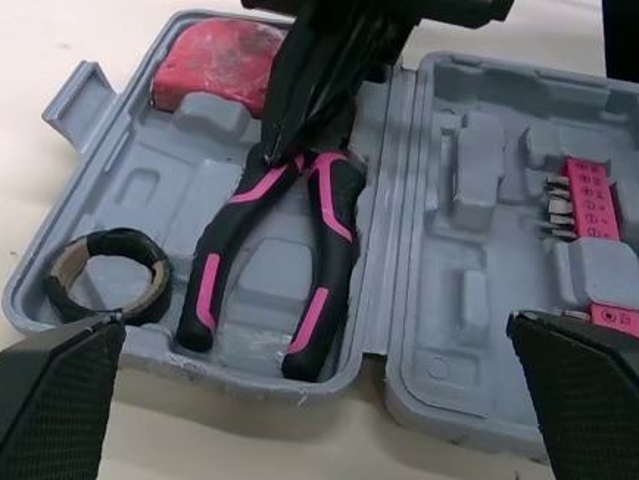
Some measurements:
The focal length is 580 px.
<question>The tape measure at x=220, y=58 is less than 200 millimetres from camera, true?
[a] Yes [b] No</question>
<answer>b</answer>
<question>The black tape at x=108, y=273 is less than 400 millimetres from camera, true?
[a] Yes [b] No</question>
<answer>a</answer>
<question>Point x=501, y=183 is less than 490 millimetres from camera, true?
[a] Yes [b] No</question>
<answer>a</answer>
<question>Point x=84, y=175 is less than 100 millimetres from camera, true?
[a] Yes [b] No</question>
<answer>b</answer>
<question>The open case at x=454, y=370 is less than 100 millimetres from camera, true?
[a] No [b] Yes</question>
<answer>a</answer>
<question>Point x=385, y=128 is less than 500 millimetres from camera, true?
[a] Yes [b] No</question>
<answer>a</answer>
